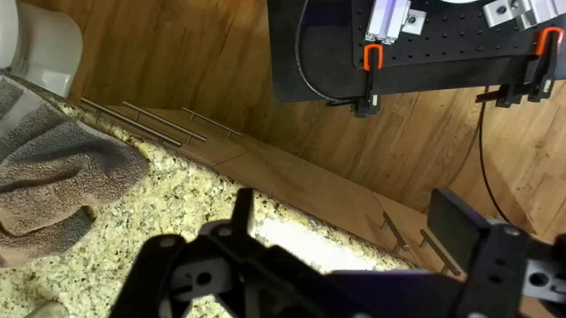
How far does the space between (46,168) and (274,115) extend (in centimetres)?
87.8

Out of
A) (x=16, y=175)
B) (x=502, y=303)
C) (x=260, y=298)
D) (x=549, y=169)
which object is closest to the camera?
(x=502, y=303)

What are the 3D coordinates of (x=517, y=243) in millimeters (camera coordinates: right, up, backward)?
(77, -27, -106)

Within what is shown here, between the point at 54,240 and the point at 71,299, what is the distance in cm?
14.5

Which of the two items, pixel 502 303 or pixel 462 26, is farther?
pixel 462 26

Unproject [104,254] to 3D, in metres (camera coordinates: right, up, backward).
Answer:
(-0.280, -0.148, -0.511)

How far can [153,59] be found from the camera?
1.282m

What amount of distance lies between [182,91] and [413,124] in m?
0.886

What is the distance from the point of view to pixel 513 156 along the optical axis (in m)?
1.131

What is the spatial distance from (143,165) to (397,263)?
0.390 m

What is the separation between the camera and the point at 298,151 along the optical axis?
123.9 cm

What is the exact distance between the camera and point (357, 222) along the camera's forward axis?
600 millimetres

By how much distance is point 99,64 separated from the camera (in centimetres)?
131.3

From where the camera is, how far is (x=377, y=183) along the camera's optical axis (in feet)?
3.969

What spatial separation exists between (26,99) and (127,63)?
901mm

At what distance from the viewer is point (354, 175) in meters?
1.219

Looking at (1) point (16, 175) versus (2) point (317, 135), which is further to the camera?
(2) point (317, 135)

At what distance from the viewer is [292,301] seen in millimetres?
79

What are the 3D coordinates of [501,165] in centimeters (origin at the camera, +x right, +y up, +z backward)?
(76.7, -1.9, -114.0)

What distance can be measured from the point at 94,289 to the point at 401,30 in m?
0.627

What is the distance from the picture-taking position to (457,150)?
1.155 m

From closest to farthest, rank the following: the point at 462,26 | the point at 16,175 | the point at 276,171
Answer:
the point at 16,175
the point at 462,26
the point at 276,171
